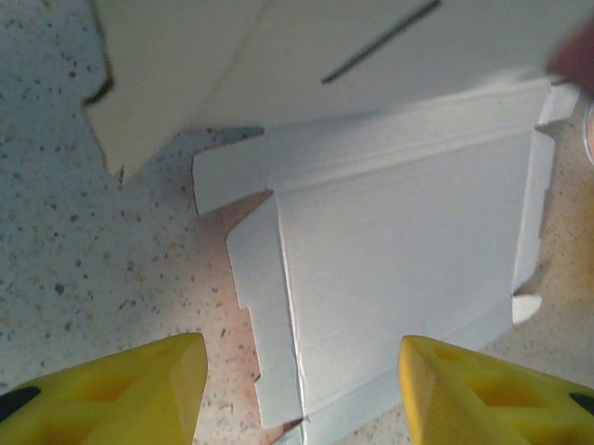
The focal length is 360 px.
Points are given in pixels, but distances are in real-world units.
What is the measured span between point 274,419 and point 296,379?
0.077ft

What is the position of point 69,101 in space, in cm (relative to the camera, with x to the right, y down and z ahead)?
(-9.1, -4.8, 14.3)

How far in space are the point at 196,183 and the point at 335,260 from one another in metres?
0.088

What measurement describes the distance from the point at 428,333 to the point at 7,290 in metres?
0.232

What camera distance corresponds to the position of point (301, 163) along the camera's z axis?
0.631ft

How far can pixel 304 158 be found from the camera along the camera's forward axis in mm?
193

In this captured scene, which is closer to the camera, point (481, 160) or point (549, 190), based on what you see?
point (481, 160)

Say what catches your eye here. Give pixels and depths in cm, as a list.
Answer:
- flat panel (400, 279): 23.0 cm

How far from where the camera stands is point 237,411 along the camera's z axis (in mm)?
182

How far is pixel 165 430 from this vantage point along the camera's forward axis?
0.069 metres

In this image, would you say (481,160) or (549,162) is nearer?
(481,160)

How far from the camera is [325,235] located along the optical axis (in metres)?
0.202

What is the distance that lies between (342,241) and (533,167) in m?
0.196

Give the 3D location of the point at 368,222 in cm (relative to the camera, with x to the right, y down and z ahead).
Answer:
(4.3, 0.0, 21.6)

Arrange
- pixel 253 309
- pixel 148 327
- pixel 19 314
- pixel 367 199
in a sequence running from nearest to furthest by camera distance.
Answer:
pixel 19 314, pixel 148 327, pixel 253 309, pixel 367 199

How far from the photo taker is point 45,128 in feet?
0.458

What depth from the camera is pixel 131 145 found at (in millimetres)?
154

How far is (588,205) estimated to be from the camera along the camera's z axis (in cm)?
33.8
